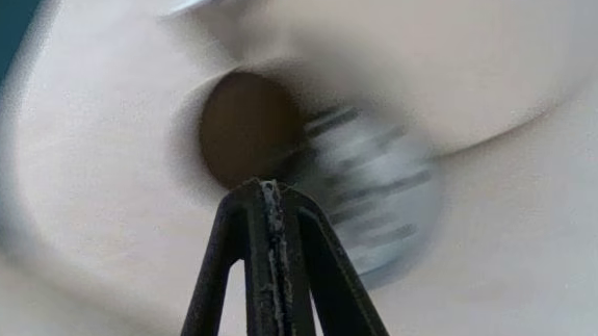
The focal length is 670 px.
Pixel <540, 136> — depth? Close to 471 mm.
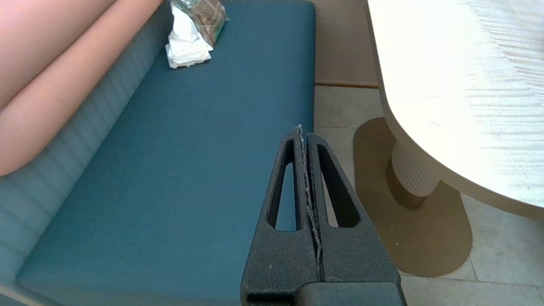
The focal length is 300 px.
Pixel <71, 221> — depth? Close to 649 mm.
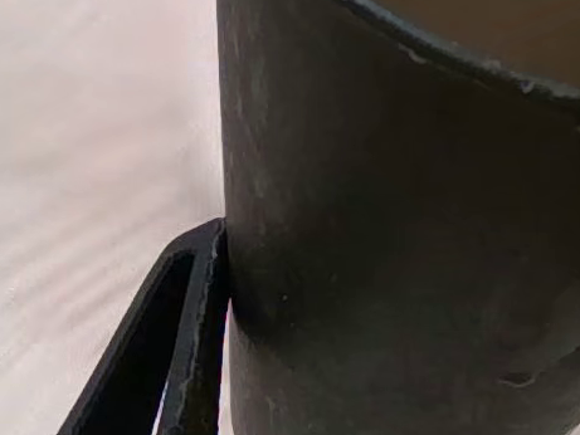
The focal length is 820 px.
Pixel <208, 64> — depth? Close to 504 mm.
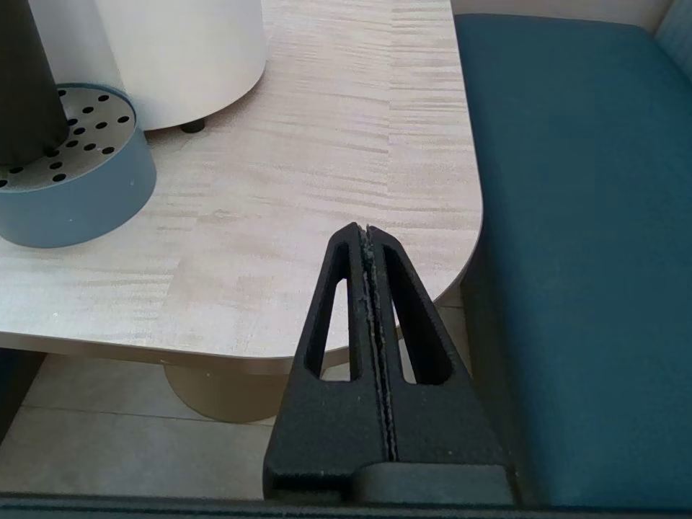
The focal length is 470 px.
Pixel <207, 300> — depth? Close to 275 mm.
